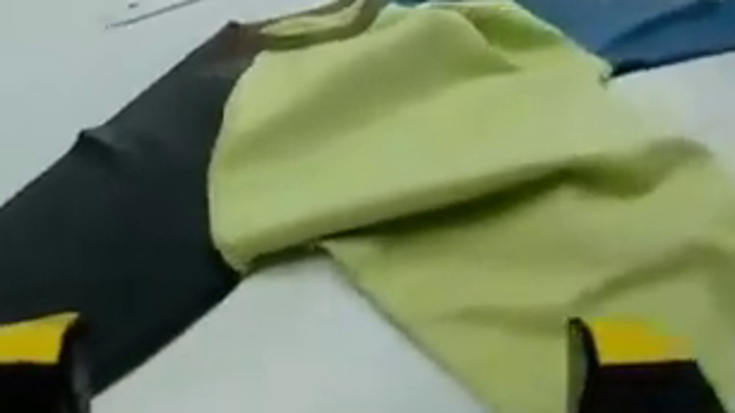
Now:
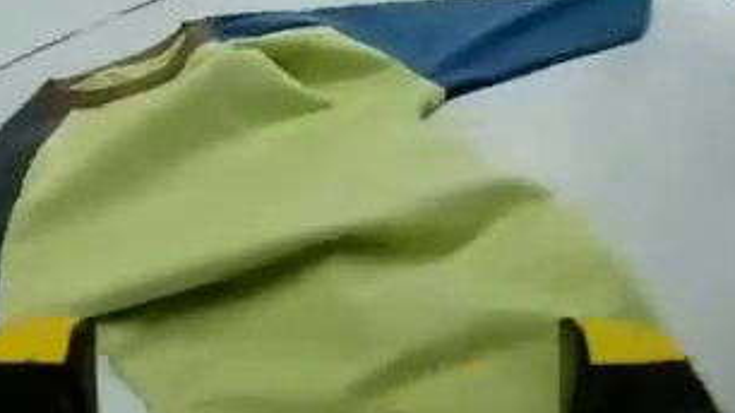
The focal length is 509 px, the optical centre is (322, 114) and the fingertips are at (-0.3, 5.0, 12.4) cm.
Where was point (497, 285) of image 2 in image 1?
[686, 223]
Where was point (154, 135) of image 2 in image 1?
[365, 77]
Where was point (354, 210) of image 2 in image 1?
[564, 153]
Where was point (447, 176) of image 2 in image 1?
[638, 131]
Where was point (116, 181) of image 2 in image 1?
[327, 115]
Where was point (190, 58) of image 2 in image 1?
[380, 16]
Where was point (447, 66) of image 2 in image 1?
[612, 47]
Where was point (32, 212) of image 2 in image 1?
[240, 138]
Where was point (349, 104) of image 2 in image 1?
[536, 69]
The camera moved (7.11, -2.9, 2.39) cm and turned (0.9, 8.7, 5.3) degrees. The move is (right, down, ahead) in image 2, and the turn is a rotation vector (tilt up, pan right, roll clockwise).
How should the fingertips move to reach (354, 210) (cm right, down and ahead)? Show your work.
Match in image 1: (564, 153)
Lens distortion: too large to triangulate
Depth ≈ 22.4 cm
Right of the camera = (x − centre x) × depth ÷ focal length = (354 − 322) × 22.4 ÷ 509 = 1.4 cm
Down from the camera = (y − centre y) × depth ÷ focal length = (210 − 114) × 22.4 ÷ 509 = 4.2 cm
From the fingertips = (right, down, depth) − fingertips = (1.4, 4.2, 22.4) − (-0.3, 5.0, 12.4) = (1.7, -0.8, 10.0) cm
Would the fingertips close on that exact spot? no
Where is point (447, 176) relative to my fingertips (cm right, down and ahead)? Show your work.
Match in image 1: (638, 131)
Lens distortion: too large to triangulate
Depth ≈ 24.3 cm
Right of the camera ≈ 6.2 cm
Down from the camera ≈ 3.0 cm
From the fingertips = (right, down, depth) − fingertips = (6.2, 3.0, 24.3) − (-0.3, 5.0, 12.4) = (6.5, -2.0, 11.9) cm
Would the fingertips close on that exact spot? no
